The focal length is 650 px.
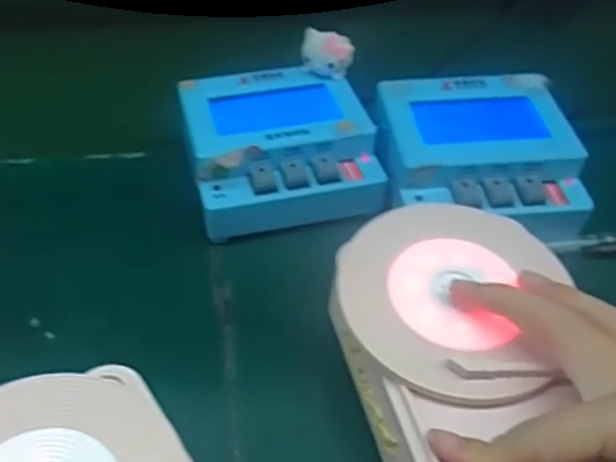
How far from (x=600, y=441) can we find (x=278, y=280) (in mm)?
177

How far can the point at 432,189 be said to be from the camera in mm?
353

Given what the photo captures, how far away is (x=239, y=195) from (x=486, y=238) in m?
0.128

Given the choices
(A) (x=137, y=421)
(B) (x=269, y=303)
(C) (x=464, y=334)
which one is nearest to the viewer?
(A) (x=137, y=421)

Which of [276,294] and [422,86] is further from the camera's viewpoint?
[422,86]

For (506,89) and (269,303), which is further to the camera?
(506,89)

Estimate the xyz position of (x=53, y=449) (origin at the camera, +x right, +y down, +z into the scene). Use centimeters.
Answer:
(-9.0, 7.8, 22.8)

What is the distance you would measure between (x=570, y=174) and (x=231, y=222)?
0.186 metres

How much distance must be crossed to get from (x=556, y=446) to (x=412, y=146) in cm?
18.1

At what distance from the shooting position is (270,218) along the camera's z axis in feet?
1.165

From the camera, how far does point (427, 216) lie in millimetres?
319

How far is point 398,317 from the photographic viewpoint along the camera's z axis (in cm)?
27.5

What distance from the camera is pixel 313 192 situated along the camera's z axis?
35.5cm

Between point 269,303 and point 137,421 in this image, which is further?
point 269,303

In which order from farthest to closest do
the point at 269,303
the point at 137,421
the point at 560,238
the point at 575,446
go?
the point at 560,238 > the point at 269,303 > the point at 137,421 > the point at 575,446

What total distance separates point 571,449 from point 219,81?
277 millimetres

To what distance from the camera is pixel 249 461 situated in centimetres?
28.0

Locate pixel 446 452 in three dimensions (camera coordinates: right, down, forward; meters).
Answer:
(0.050, 0.080, 0.237)

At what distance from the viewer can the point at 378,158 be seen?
0.373 meters

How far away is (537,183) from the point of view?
35.3 cm

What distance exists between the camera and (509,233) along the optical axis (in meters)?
0.313

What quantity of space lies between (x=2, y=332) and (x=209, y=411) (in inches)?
4.37

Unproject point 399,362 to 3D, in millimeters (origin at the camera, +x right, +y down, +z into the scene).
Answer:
(36, 52, 259)
